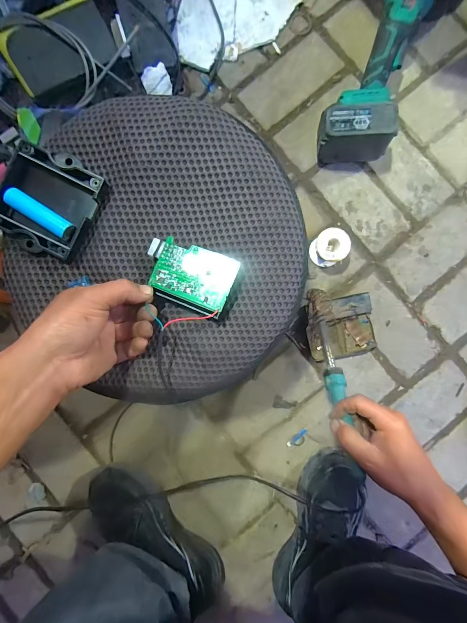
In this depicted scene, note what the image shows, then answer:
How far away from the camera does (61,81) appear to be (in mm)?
456

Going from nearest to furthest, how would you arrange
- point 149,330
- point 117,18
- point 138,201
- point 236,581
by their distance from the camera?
point 149,330
point 138,201
point 117,18
point 236,581

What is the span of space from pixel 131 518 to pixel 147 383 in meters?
0.287

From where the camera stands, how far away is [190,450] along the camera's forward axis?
1.647 ft

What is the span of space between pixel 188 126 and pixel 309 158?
298 millimetres

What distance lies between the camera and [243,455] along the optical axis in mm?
500

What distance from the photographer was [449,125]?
504mm

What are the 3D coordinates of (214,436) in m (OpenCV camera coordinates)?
(-0.034, 0.219, 0.502)

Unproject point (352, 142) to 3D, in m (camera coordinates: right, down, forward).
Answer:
(0.187, -0.265, 0.447)

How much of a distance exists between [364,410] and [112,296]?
0.291m

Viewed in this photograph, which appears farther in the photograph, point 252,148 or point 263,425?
point 263,425

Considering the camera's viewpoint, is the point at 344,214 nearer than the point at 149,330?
No

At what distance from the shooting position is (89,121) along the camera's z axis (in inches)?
11.43

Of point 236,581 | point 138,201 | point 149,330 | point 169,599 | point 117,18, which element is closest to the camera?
point 149,330

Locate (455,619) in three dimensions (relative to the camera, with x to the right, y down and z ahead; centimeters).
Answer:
(16.6, 23.0, 21.3)

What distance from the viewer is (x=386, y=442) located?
30.2cm

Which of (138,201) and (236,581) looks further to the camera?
(236,581)

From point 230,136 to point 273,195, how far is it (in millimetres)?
74

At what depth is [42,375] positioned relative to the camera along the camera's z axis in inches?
8.46

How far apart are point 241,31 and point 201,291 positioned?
0.533m

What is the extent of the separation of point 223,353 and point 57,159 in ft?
0.839

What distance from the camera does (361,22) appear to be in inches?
19.84

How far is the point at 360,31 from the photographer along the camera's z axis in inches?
19.86
